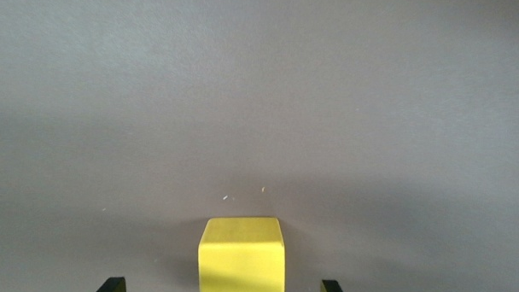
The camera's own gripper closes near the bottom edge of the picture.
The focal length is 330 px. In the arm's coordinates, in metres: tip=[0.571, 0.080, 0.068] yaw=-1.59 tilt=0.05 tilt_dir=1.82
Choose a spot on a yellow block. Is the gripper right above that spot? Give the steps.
Yellow block: pixel (241, 249)
Where the gripper would land: (229, 271)
Error right in the picture ~ 0.007 m
Error up in the picture ~ 0.013 m
Picture right, in the arm's axes = (cos(yaw), sin(yaw)) = (cos(-1.59), sin(-1.59)) = (-0.019, -1.000)
Picture up, in the arm's axes = (-sin(yaw), cos(yaw)) = (1.000, -0.019)
Move = error right * picture right + error up * picture up = 0.007 * (-0.019, -1.000) + 0.013 * (1.000, -0.019) = (0.013, -0.007) m
Target = tip + move = (0.571, 0.080) + (0.013, -0.007) = (0.584, 0.073) m
Length of the move = sqrt(0.013**2 + (-0.007)**2) = 0.015 m
Lined up (within 0.02 m)? 0.015 < 0.02, so yes
